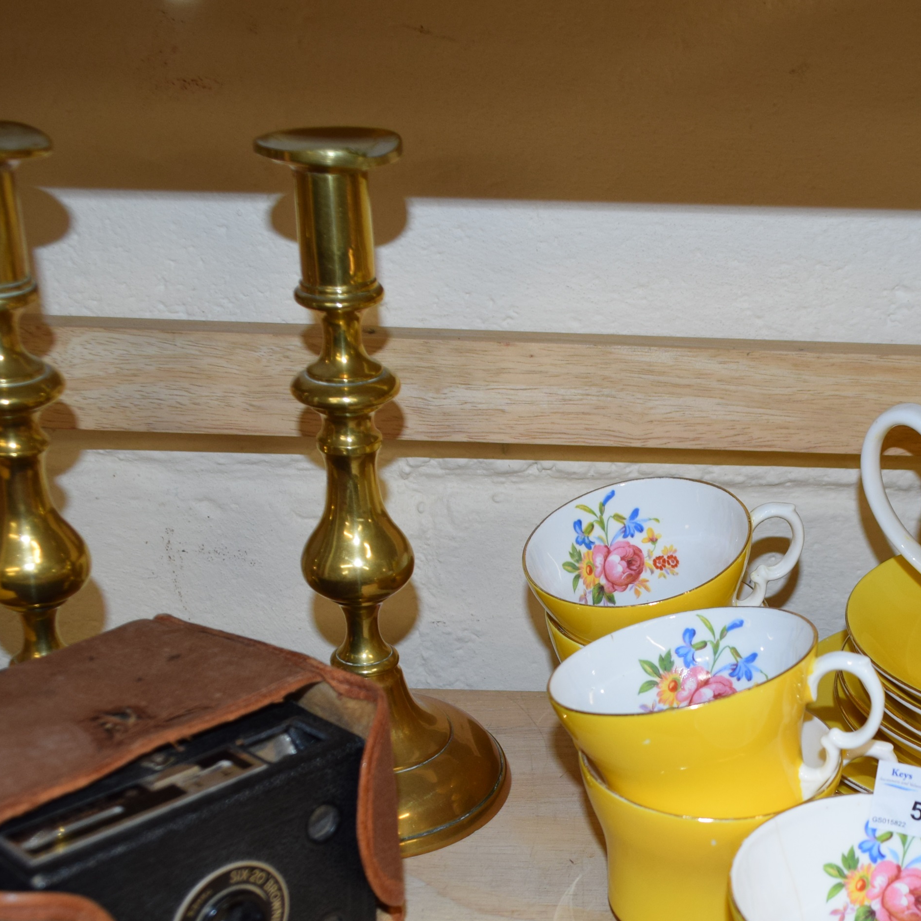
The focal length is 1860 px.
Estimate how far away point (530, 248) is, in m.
0.75
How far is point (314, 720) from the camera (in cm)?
61.0
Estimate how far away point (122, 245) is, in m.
0.74
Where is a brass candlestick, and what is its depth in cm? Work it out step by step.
Pixel: (352, 487)
Endpoints: (305, 128), (434, 846)
Size in the image = √((434 − 305)² + (846 − 128)²) = 729 px
Actual size ≈ 26.6 cm
Depth = focal length × actual size / size in the image = 1860 × 26.6 / 729 = 67.9 cm
